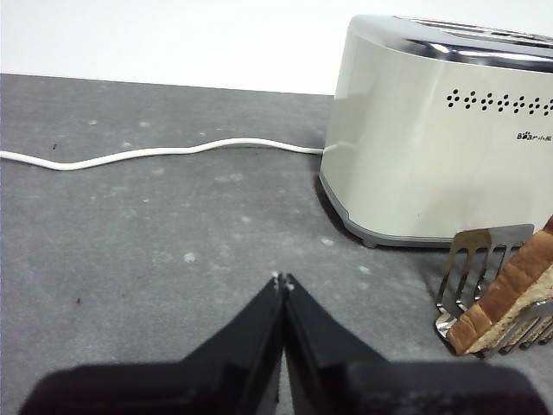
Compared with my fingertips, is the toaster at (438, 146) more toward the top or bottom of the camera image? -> top
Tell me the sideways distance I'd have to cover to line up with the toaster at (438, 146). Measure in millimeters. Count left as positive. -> -116
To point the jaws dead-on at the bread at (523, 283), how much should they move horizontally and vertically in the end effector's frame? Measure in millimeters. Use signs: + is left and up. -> (-135, -46)
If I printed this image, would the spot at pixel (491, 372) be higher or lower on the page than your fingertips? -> lower
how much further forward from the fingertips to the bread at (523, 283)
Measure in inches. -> 3
